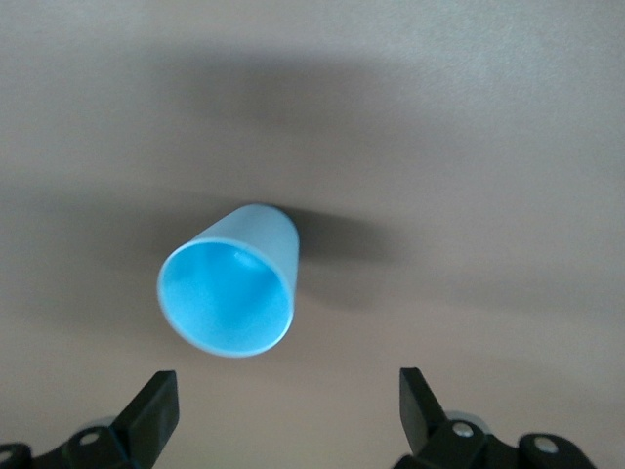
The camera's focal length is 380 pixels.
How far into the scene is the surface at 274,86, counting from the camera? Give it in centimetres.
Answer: roughly 24.2 centimetres
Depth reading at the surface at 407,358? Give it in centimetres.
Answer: roughly 31.8 centimetres
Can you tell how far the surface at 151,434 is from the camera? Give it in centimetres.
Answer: roughly 12.5 centimetres
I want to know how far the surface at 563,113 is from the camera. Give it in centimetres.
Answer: roughly 22.5 centimetres
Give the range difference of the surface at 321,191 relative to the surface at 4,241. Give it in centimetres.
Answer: roughly -5.4 centimetres
